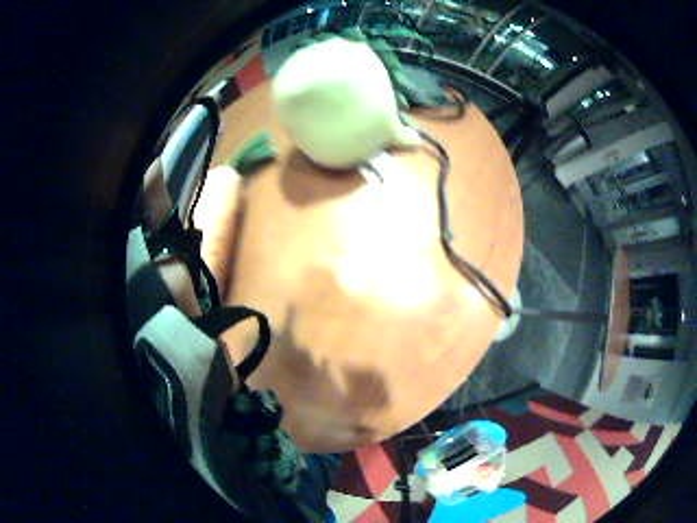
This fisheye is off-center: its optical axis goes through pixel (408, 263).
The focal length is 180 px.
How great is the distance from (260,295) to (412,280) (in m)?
0.166

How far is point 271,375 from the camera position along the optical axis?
13.0 centimetres

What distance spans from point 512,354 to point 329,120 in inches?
91.02

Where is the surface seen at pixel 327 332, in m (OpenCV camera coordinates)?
(-0.078, 0.066, 0.154)

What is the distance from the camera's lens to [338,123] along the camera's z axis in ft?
0.343

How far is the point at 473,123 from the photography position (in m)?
0.244

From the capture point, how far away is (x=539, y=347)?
63.76 inches

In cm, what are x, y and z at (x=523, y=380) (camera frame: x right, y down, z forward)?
(135.2, 136.9, 150.2)

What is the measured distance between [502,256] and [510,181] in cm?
13.0

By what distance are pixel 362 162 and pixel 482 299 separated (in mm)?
198

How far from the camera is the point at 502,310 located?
0.632 ft

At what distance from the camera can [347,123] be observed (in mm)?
108

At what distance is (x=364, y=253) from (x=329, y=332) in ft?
0.279

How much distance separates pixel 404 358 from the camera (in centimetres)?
16.3

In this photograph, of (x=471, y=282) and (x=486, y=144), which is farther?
(x=486, y=144)

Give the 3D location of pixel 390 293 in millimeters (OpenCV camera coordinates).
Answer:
(-17, 29, 172)

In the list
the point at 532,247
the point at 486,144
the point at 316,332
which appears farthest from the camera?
the point at 532,247

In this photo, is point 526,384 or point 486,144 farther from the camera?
point 526,384

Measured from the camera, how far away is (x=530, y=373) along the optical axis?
151.8cm

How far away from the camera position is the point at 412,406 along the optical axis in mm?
154

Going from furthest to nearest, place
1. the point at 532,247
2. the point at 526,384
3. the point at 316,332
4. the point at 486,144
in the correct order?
the point at 532,247, the point at 526,384, the point at 486,144, the point at 316,332

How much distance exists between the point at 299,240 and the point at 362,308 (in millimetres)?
96

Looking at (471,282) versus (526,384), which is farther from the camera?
(526,384)
